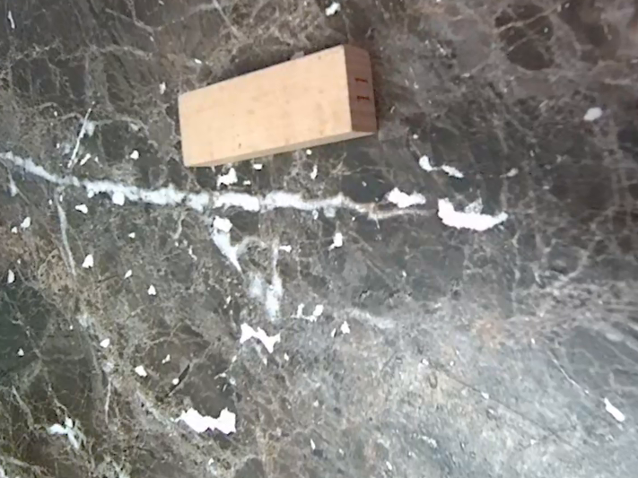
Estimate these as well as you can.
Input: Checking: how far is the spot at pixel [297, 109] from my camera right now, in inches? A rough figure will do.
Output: About 7 in.
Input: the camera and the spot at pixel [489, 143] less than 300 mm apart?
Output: yes
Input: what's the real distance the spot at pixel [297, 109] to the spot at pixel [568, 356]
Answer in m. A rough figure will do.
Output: Looks like 0.10 m.
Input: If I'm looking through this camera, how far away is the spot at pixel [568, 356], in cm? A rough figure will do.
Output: Somewhere near 16 cm.
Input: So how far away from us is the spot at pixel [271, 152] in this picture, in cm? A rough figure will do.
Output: Roughly 21 cm.
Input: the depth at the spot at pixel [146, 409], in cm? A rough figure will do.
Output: Its depth is about 27 cm.
